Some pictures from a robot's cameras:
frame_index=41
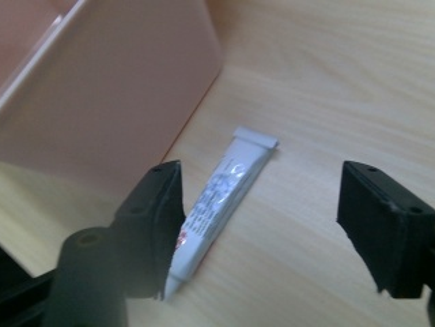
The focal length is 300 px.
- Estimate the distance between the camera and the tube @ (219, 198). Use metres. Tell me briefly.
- Estimated at 0.201 meters.
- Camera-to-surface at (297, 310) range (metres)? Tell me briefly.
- Somewhere near 0.179 meters.
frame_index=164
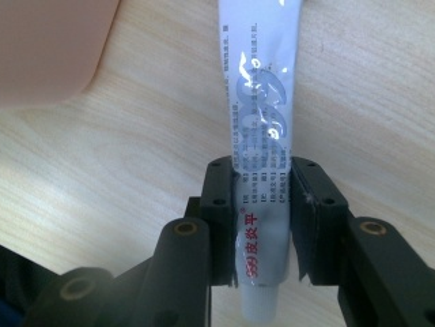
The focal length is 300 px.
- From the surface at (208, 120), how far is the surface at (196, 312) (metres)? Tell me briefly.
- About 0.088 meters, straight-line.
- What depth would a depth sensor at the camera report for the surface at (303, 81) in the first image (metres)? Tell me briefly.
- Looks like 0.224 meters.
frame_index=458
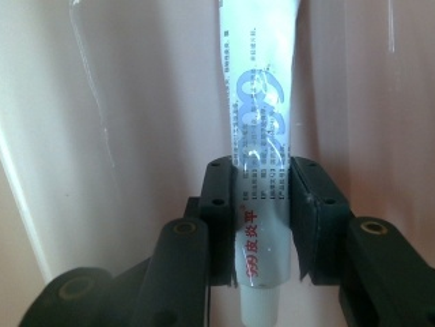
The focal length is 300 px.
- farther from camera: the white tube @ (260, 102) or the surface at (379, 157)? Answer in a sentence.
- The surface at (379, 157) is deeper.
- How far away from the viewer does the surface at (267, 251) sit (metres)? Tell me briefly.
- Close to 0.094 meters.
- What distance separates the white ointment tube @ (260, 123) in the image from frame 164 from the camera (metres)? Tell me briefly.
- Somewhere near 0.086 meters.
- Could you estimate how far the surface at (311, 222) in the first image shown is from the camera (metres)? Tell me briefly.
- Close to 0.192 meters.
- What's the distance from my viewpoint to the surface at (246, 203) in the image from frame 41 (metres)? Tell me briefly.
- 0.208 meters or so.
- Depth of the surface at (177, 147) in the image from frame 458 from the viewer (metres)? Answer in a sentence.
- Its depth is about 0.123 meters.
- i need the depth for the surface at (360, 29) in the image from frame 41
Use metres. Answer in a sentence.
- The surface at (360, 29) in the image from frame 41 sits about 0.224 meters away.
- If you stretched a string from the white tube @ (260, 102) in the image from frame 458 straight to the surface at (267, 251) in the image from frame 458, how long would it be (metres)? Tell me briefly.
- Approximately 0.047 meters.
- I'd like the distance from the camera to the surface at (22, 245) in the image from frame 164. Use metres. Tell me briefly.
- Roughly 0.157 meters.
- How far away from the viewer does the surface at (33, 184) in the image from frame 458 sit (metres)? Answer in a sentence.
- The camera is 0.131 meters from the surface at (33, 184) in the image from frame 458.
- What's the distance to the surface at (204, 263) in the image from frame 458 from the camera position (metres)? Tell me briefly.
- Looks like 0.059 meters.
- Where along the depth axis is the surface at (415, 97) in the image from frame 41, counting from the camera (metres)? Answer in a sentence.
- The camera is 0.197 meters from the surface at (415, 97) in the image from frame 41.
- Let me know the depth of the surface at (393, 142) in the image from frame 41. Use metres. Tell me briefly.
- About 0.192 meters from the camera.
